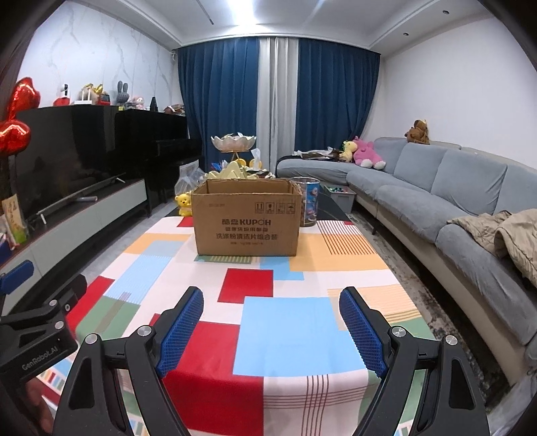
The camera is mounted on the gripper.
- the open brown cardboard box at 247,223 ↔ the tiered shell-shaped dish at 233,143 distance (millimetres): 492
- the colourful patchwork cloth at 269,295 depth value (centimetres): 36
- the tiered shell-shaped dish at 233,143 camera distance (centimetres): 78
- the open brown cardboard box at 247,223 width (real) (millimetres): 228
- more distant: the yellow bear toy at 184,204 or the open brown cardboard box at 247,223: yellow bear toy
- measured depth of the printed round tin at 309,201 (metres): 0.61
